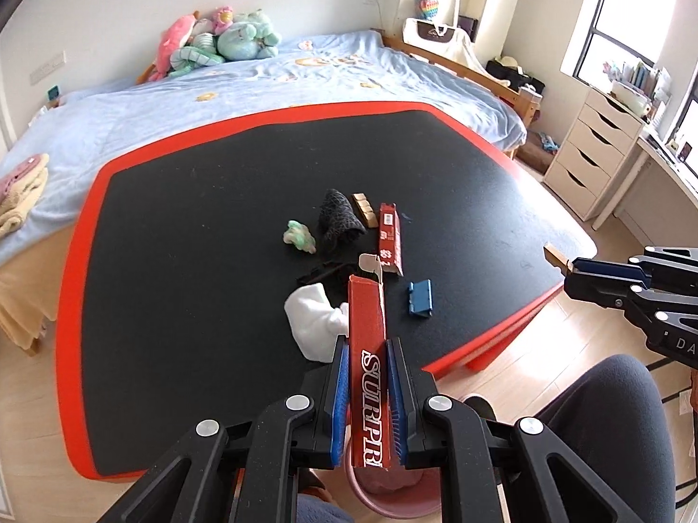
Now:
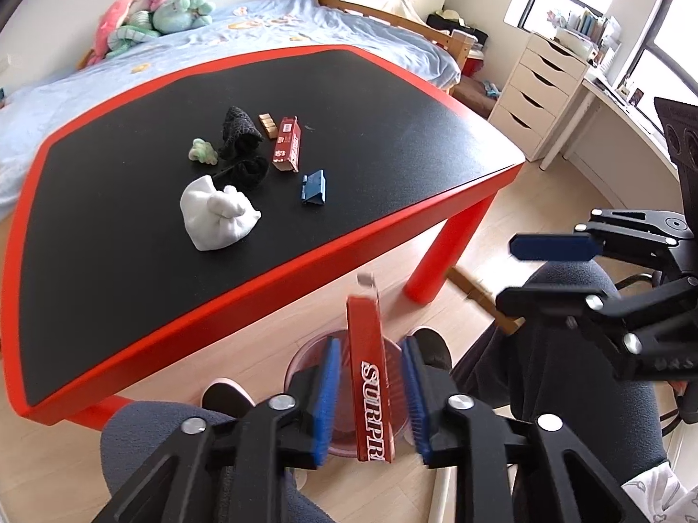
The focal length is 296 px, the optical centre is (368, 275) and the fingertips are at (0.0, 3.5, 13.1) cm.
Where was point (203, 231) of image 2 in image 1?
[318, 348]
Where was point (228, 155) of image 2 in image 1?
[329, 247]
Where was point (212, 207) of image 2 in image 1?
[330, 326]
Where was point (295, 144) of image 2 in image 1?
[398, 240]
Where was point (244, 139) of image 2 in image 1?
[348, 233]
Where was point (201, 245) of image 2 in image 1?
[310, 356]
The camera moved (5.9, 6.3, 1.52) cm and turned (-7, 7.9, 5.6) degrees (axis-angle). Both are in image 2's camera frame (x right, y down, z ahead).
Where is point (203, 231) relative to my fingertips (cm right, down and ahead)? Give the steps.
Match in image 1: (318, 348)
Lens distortion: too large to triangulate
Depth: about 18.8 cm
Right of the camera: about -11.9 cm
Down from the camera: about -3.2 cm
Offset = (right, down, depth) - fingertips = (-11.9, -3.2, 18.8) - (0.0, 3.5, 13.1) = (-11.9, -6.7, 5.7) cm
Between the fingers? no
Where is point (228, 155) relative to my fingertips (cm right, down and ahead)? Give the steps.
Match in image 1: (329, 247)
Lens distortion: too large to triangulate
Depth: about 24.9 cm
Right of the camera: about -13.8 cm
Down from the camera: about -11.7 cm
Offset = (right, down, depth) - fingertips = (-13.8, -11.7, 24.9) - (0.0, 3.5, 13.1) = (-13.8, -15.2, 11.8) cm
Between the fingers? no
